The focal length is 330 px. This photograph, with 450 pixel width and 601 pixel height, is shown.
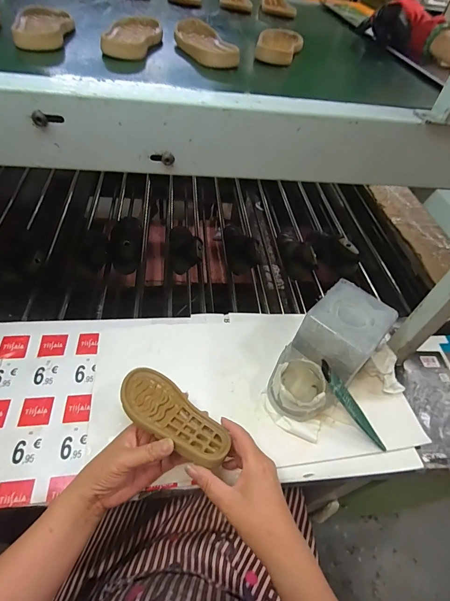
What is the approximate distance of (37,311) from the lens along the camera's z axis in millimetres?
645

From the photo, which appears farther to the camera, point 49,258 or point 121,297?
point 121,297

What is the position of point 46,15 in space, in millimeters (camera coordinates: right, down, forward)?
(-259, -413, 475)

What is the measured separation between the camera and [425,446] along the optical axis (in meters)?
0.473

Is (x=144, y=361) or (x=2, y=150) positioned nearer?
(x=2, y=150)

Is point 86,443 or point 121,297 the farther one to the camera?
point 121,297

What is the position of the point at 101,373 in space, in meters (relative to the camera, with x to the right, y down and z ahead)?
(-0.184, 0.109, 0.490)

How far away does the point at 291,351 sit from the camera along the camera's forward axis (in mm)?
509

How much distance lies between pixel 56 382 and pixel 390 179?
0.536m

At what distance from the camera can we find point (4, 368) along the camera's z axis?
1.595 feet

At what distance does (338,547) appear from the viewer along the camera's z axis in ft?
3.370

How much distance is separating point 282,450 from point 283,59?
56.1 cm

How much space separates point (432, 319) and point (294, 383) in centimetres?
21.6

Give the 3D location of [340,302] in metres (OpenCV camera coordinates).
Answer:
(0.170, 0.002, 0.483)

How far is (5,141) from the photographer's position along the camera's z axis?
1.131 feet

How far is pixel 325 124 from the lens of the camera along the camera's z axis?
1.194 feet

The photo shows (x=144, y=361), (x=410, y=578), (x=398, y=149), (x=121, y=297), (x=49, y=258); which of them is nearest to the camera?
(x=398, y=149)

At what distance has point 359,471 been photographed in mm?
443

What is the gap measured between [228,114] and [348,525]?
4.042ft

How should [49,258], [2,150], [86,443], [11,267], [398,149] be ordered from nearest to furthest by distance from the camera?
[2,150] → [398,149] → [86,443] → [11,267] → [49,258]

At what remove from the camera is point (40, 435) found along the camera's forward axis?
43.1cm

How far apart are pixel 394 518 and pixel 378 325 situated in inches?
40.15

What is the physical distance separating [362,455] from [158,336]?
34.7 cm
